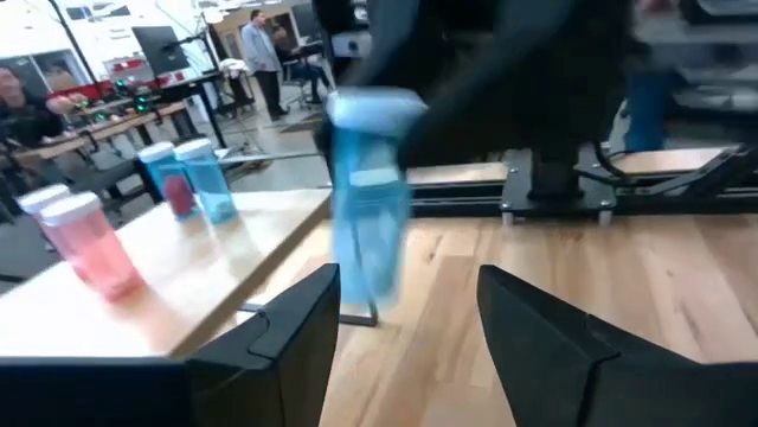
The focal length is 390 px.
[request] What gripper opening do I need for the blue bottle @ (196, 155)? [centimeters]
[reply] 2.2 centimeters.
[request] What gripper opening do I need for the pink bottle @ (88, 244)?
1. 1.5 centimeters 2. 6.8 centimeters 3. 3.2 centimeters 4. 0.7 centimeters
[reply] 3
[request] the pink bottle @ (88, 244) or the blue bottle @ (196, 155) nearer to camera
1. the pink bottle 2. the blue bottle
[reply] 1
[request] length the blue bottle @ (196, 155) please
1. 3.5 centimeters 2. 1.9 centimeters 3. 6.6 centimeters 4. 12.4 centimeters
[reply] 3
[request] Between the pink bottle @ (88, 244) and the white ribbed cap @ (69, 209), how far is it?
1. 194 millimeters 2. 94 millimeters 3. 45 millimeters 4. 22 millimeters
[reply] 4
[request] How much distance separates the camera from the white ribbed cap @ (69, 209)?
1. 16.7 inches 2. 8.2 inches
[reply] 2
